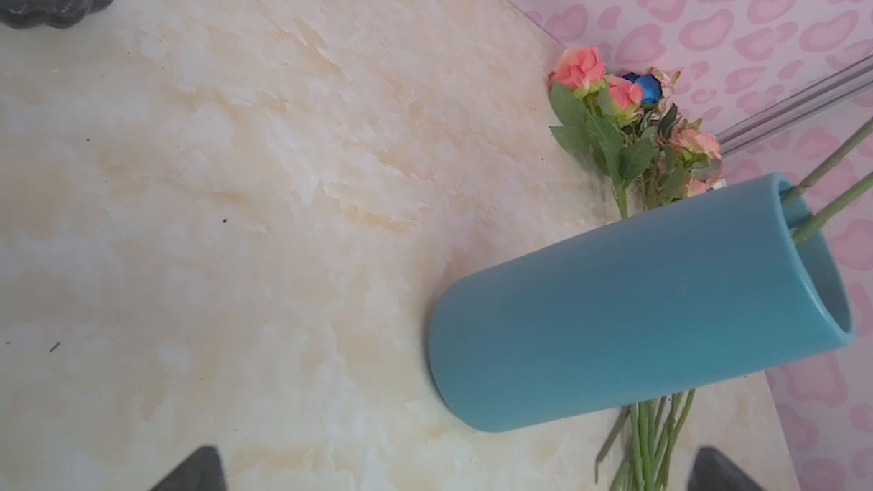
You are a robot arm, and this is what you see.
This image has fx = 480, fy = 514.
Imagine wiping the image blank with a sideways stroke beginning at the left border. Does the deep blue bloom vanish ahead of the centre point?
no
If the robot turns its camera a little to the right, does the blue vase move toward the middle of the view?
yes
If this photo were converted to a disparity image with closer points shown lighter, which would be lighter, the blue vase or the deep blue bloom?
the blue vase
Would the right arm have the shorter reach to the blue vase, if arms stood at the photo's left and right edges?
yes
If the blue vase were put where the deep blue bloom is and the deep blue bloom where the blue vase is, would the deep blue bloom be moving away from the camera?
no
